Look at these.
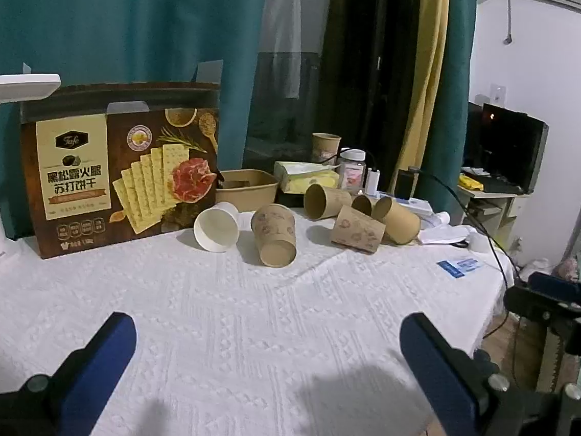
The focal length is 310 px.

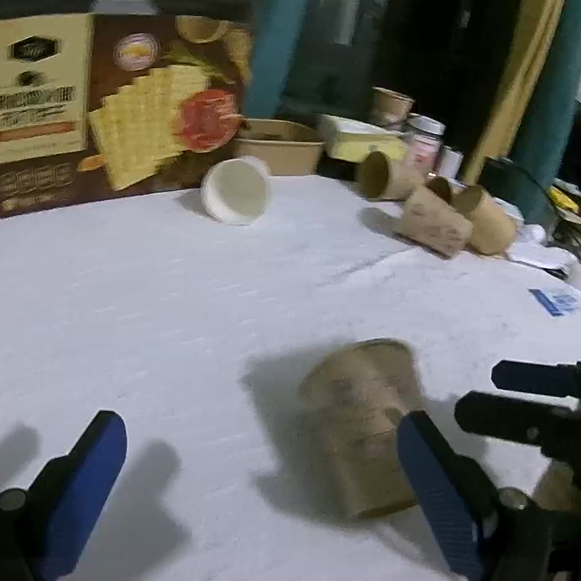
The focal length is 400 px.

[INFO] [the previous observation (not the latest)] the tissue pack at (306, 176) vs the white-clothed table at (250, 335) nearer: the white-clothed table
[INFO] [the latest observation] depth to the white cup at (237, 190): 16.6 in
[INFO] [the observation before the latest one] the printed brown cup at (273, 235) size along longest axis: 4.1 in
